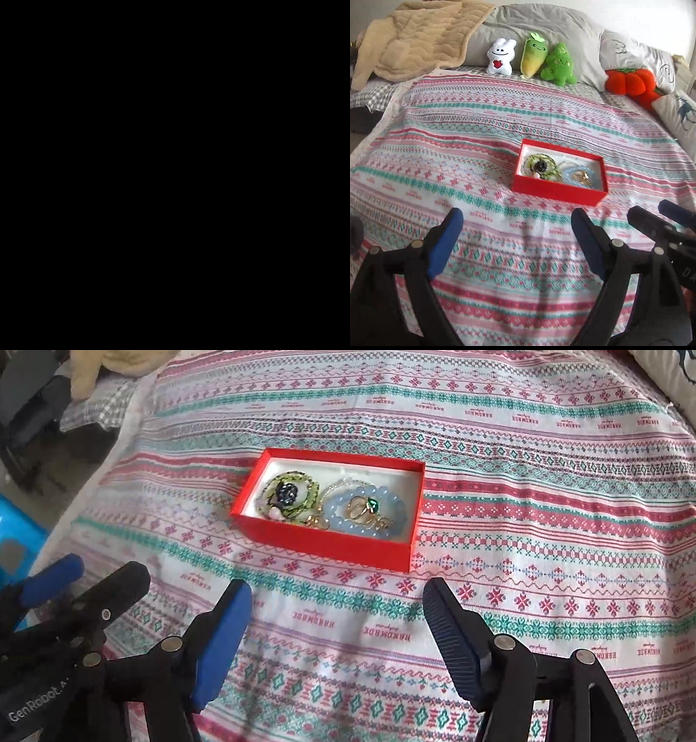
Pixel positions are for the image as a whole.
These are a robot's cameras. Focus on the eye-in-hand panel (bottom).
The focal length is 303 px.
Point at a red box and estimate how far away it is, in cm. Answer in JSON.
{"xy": [322, 543], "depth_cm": 27.6}
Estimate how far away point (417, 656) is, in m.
0.220
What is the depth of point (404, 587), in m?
0.263
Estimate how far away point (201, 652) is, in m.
0.074
